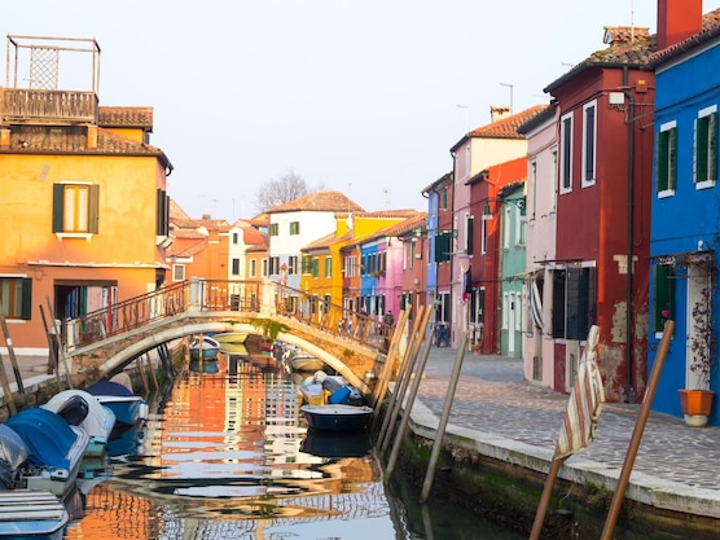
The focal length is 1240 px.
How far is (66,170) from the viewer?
1411 inches

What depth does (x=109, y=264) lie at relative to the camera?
1419 inches

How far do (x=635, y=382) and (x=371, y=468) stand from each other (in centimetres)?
467

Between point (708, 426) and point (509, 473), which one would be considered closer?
point (509, 473)

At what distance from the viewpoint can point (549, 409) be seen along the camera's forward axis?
800 inches

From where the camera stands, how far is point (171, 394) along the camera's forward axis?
35.6 meters

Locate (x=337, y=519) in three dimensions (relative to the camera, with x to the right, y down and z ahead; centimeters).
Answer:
(-29, 320, 1587)

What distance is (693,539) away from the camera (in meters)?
10.1

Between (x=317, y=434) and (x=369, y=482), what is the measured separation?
20.5 feet

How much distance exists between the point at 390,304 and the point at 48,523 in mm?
49928

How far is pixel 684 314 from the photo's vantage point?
1856cm

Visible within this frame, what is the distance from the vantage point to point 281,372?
4592 centimetres

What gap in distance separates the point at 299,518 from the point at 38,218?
73.0ft

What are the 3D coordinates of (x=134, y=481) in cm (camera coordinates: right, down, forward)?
(-349, 326, 1918)

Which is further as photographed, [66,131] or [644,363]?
[66,131]

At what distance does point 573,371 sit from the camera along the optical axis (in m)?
23.1

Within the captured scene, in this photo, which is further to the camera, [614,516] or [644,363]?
[644,363]

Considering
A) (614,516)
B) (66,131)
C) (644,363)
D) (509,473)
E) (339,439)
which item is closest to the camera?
(614,516)

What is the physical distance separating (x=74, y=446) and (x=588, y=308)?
8.96m

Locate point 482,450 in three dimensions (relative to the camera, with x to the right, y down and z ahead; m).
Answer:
(1.48, 2.18, 14.97)

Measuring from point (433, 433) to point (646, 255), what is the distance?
575 cm

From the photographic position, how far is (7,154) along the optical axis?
3581cm

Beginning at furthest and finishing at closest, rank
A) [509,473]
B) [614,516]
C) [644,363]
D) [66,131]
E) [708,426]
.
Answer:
1. [66,131]
2. [644,363]
3. [708,426]
4. [509,473]
5. [614,516]
